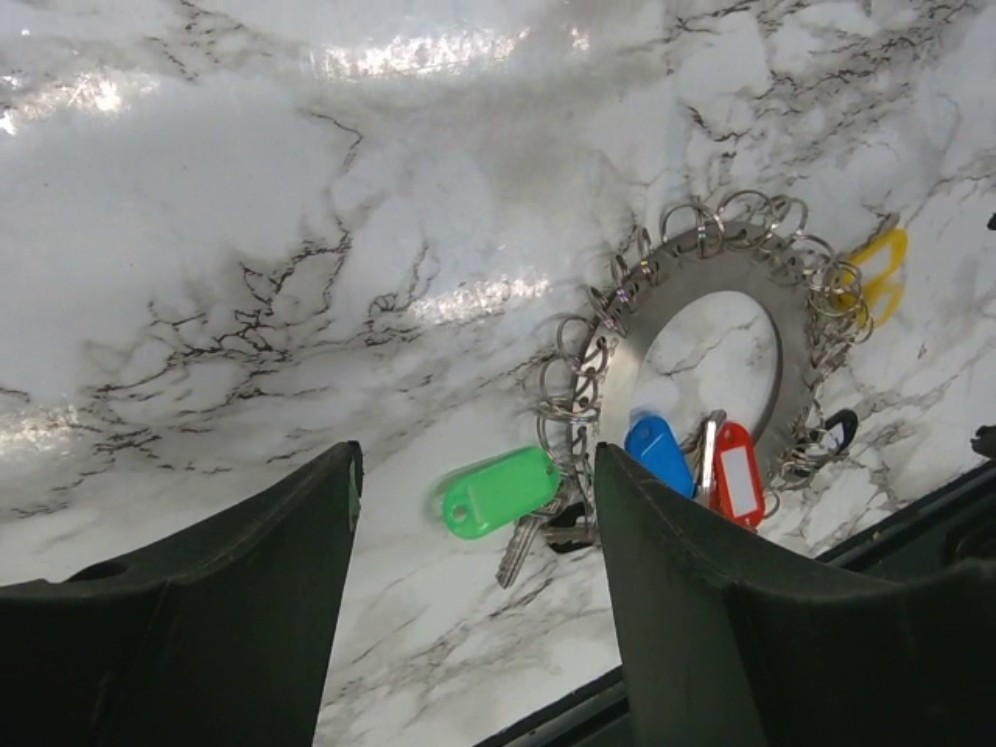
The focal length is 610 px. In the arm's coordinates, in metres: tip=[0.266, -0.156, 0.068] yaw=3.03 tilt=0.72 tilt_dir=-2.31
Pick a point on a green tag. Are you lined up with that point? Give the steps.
Green tag: pixel (517, 483)
Going straight down, the gripper lands at: (402, 391)
Error right in the picture ≈ 0.040 m
Error up in the picture ≈ -0.039 m
Picture right, in the arm's axes = (cos(yaw), sin(yaw)) = (cos(3.03), sin(3.03)) = (-0.994, 0.111)
Picture up, in the arm's axes = (-sin(yaw), cos(yaw)) = (-0.111, -0.994)
Move = error right · picture right + error up · picture up = 0.040 · (-0.994, 0.111) + (-0.039) · (-0.111, -0.994) = (-0.035, 0.043) m
New position = tip + move = (0.266, -0.156) + (-0.035, 0.043) = (0.231, -0.113) m
Length of the move = √((-0.035)² + 0.043²) = 0.055 m
Lined up (within 0.02 m)? 0.055 ≥ 0.02, so no
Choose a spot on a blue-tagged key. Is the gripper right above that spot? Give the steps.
Blue-tagged key: pixel (651, 444)
Going straight down, the gripper lands at: (402, 391)
Error right in the picture ≈ 0.100 m
Error up in the picture ≈ -0.036 m
Picture right, in the arm's axes = (cos(yaw), sin(yaw)) = (cos(3.03), sin(3.03)) = (-0.994, 0.111)
Picture up, in the arm's axes = (-sin(yaw), cos(yaw)) = (-0.111, -0.994)
Move = error right · picture right + error up · picture up = 0.100 · (-0.994, 0.111) + (-0.036) · (-0.111, -0.994) = (-0.095, 0.047) m
New position = tip + move = (0.266, -0.156) + (-0.095, 0.047) = (0.171, -0.109) m
Length of the move = √((-0.095)² + 0.047²) = 0.106 m
Lined up (within 0.02 m)? 0.106 ≥ 0.02, so no
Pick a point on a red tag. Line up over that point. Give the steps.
Red tag: pixel (738, 498)
Going straight down, the gripper lands at: (402, 391)
Error right in the picture ≈ 0.148 m
Error up in the picture ≈ -0.070 m
Picture right, in the arm's axes = (cos(yaw), sin(yaw)) = (cos(3.03), sin(3.03)) = (-0.994, 0.111)
Picture up, in the arm's axes = (-sin(yaw), cos(yaw)) = (-0.111, -0.994)
Move = error right · picture right + error up · picture up = 0.148 · (-0.994, 0.111) + (-0.070) · (-0.111, -0.994) = (-0.139, 0.086) m
New position = tip + move = (0.266, -0.156) + (-0.139, 0.086) = (0.127, -0.070) m
Length of the move = √((-0.139)² + 0.086²) = 0.163 m
Lined up already (within 0.02 m)? 0.163 ≥ 0.02, so no
